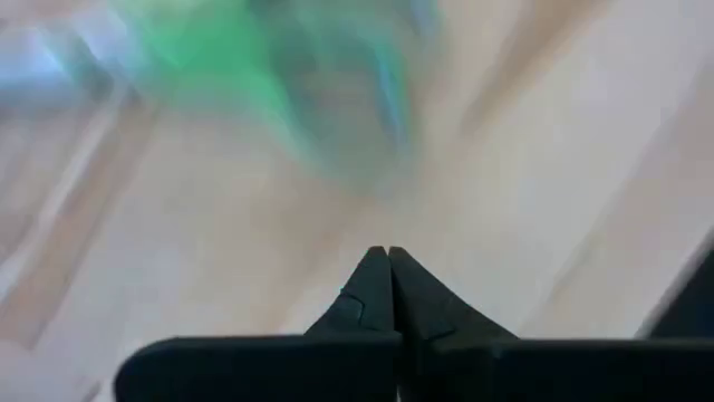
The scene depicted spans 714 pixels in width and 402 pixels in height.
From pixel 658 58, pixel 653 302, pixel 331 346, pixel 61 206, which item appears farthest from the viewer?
pixel 653 302

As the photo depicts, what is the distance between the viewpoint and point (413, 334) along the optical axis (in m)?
0.070

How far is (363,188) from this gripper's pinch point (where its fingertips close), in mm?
36

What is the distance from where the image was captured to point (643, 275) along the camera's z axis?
0.534 feet

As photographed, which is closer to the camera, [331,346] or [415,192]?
[331,346]

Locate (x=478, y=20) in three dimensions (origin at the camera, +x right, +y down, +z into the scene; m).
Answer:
(0.044, -0.068, 0.132)

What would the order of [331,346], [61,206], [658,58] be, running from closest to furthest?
[331,346] → [61,206] → [658,58]

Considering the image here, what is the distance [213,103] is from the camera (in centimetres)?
12.2

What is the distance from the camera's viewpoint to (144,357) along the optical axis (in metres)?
0.034

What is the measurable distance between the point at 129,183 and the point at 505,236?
0.142m

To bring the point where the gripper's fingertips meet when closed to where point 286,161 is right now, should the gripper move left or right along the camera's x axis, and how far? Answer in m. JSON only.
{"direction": "left", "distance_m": 0.036}

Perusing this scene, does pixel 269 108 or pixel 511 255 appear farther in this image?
pixel 511 255

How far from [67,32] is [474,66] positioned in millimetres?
137

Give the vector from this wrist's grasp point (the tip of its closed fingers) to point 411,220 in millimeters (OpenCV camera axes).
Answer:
(10, -13, 30)

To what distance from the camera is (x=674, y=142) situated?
151 mm

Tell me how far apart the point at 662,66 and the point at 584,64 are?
0.035 meters

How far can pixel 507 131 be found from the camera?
140 mm

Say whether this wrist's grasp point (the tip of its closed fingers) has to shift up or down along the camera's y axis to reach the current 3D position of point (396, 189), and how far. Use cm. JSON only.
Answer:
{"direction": "up", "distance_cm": 2.5}

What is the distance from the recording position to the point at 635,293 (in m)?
0.165

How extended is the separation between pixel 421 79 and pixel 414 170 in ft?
0.108

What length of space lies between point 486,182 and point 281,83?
86 millimetres

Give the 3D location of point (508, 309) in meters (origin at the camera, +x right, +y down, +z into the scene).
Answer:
(0.064, 0.046, 0.155)

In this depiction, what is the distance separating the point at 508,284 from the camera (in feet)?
0.499

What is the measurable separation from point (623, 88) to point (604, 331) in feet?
0.353

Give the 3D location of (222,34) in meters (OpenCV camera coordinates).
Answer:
(-0.046, -0.057, 0.120)

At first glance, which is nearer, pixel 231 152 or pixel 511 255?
pixel 231 152

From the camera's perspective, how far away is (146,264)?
0.414 feet
